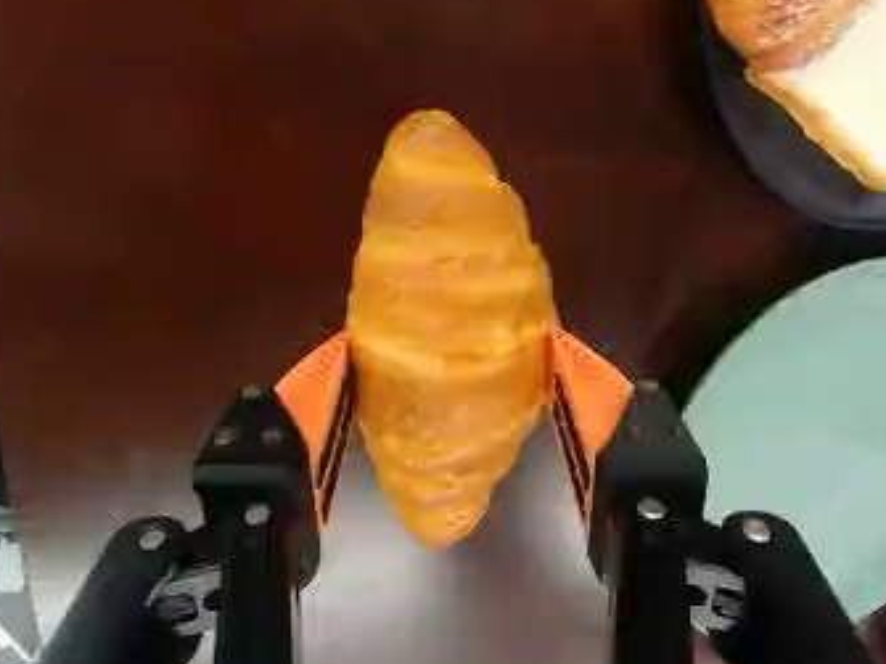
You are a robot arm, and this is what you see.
teleop here, will the croissant @ (453, 308) fit between the pads at 3.3 cm open? Yes or no?
Answer:
No.
